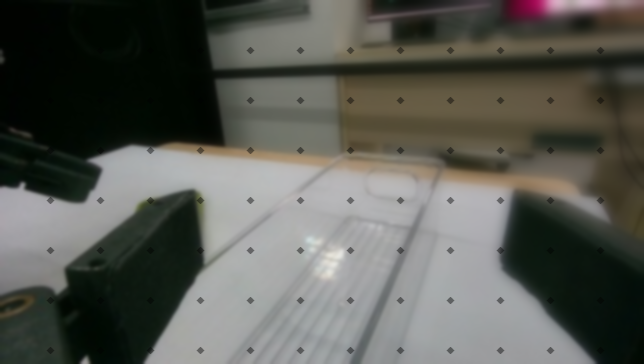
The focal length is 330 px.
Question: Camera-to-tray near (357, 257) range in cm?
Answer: 28.9 cm

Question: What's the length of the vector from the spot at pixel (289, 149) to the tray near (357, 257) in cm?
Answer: 153.9 cm

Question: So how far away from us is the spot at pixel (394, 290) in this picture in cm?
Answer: 15.7 cm

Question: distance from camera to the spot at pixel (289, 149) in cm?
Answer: 179.5 cm

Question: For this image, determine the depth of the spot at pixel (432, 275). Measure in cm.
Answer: 26.1 cm

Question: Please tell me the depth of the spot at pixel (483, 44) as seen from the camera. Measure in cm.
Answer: 121.8 cm

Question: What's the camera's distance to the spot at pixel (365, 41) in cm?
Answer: 178.1 cm

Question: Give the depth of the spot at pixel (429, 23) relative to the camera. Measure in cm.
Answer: 169.7 cm

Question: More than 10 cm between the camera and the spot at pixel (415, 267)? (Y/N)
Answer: Y

